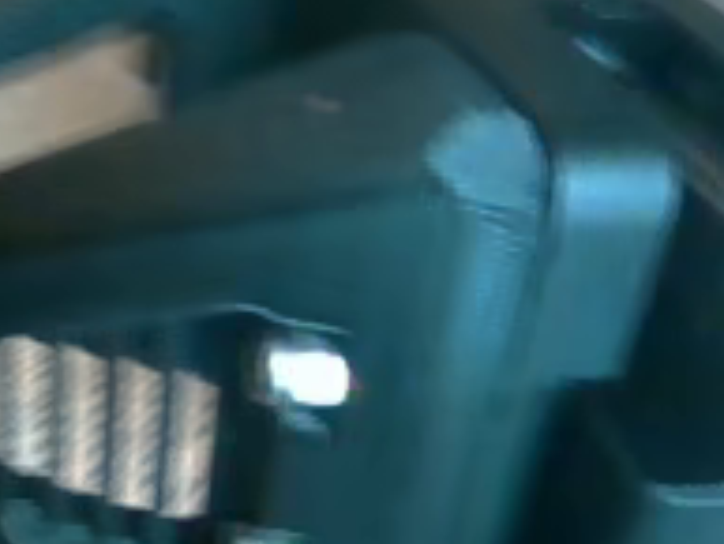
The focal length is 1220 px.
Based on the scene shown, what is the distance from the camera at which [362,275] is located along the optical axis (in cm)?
8.6

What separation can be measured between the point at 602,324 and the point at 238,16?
0.06 meters

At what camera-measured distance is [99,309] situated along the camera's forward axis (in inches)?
3.36

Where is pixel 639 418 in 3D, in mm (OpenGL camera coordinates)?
(20, -11, -97)

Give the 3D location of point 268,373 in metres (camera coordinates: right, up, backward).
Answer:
(-0.007, -0.008, -0.094)

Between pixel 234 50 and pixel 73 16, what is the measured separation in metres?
0.02

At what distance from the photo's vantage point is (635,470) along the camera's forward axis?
0.320ft

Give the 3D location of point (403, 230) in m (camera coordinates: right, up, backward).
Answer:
(0.002, 0.003, -0.085)

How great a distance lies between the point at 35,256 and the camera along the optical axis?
8.3 centimetres

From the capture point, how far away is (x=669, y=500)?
9.6 cm

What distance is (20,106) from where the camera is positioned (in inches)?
18.67

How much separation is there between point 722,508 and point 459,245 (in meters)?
0.03

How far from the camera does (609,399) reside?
0.324 feet

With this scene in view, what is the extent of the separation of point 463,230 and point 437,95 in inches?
0.41

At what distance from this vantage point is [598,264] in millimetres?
91

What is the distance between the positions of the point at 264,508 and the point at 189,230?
0.03 meters

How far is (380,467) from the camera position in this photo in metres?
0.10
